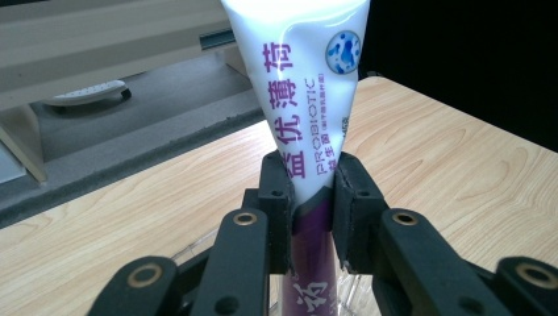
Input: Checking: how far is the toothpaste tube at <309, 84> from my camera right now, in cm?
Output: 8.1 centimeters
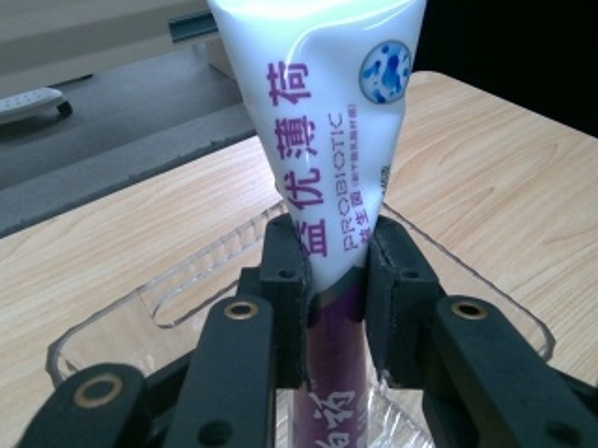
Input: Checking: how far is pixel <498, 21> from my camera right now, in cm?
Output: 121.4 centimeters
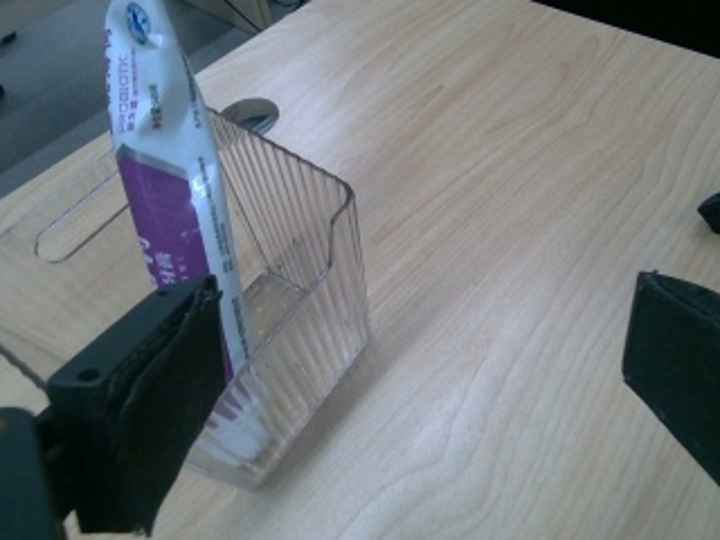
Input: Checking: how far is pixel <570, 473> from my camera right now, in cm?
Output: 20.9 centimeters
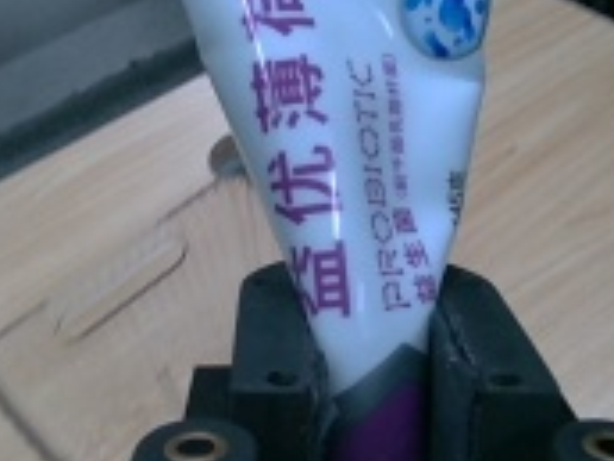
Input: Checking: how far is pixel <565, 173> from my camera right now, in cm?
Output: 42.4 centimeters
